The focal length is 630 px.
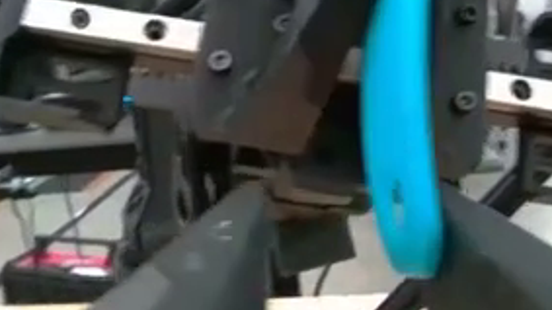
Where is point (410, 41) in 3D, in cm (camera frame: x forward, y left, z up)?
(9.6, -2.1, 1.8)

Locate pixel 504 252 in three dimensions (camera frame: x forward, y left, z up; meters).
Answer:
(0.077, -0.028, -0.012)

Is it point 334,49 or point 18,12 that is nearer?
point 334,49

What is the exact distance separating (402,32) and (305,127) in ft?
0.162

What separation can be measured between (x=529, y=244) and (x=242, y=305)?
1.46 inches

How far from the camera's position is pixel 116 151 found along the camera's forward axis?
2.980 ft

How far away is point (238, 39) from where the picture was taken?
0.514 ft

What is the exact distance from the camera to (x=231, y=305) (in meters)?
0.075

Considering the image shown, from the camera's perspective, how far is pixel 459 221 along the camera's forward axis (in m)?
0.089

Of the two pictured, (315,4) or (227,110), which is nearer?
(315,4)

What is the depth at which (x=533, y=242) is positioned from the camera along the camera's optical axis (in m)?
0.080

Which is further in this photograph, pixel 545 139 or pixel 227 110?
pixel 545 139

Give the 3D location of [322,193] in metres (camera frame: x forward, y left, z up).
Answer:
(0.178, -0.013, -0.011)

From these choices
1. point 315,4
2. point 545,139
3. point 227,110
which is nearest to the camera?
point 315,4

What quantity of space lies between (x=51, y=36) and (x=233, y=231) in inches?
4.21

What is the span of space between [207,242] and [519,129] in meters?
0.129

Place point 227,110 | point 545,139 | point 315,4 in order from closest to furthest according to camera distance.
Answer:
point 315,4 < point 227,110 < point 545,139

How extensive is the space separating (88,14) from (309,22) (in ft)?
0.255

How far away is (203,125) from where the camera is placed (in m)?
0.154

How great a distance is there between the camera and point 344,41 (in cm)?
12.2

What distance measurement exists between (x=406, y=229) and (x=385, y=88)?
0.023 metres

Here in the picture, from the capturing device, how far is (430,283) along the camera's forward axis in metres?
0.099

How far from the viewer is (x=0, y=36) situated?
0.165 m
